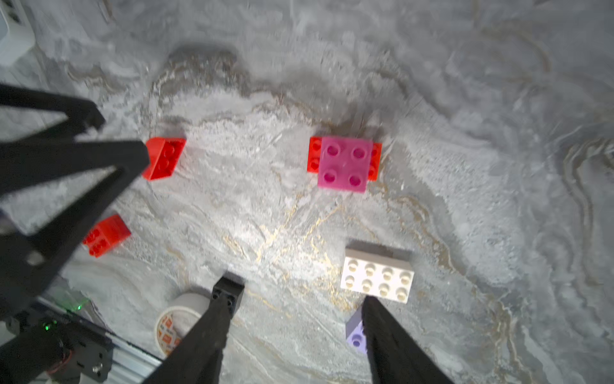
Q1. Okay, the lilac brick near x=355, y=332 versus the pink brick near x=346, y=154: which one's closer to the camera?
A1. The pink brick.

Q2. What does the pink brick near x=346, y=154 measure across?
A2. Approx. 3.2 cm.

Q3. Quick check: how far is the lilac brick near x=355, y=332 from the pink brick near x=346, y=154?
A3. Approx. 18.4 cm.

